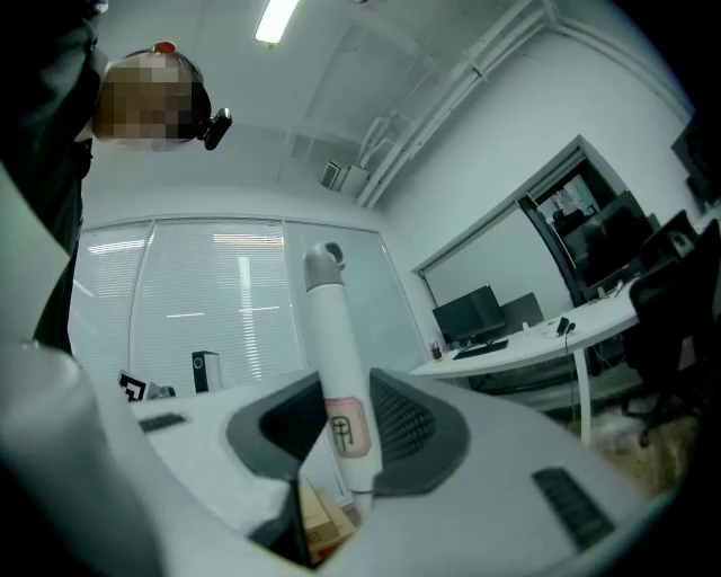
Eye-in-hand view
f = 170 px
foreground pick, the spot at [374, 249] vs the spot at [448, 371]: The spot at [448, 371].
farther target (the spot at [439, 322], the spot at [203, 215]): The spot at [439, 322].
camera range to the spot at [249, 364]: 3 feet.
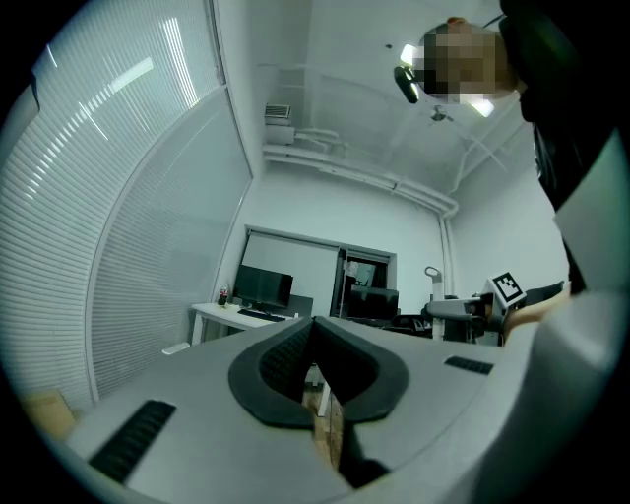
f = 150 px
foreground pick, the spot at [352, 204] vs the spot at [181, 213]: The spot at [181, 213].
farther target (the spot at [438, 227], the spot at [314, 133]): The spot at [438, 227].
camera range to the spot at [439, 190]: 8 feet.
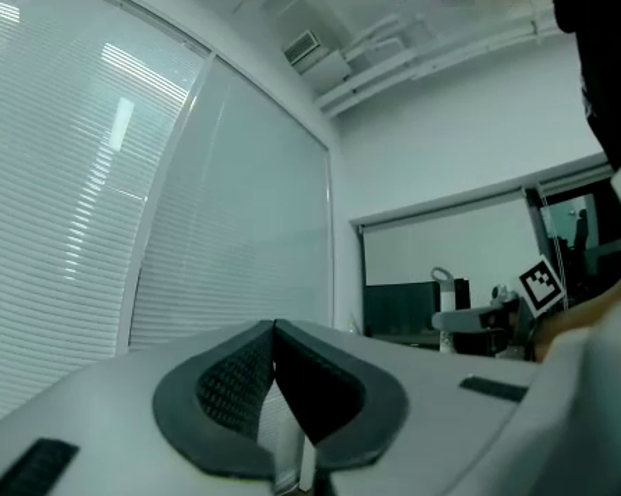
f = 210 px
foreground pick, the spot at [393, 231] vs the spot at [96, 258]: The spot at [96, 258].
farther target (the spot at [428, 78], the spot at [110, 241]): The spot at [428, 78].
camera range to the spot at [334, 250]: 5 feet.
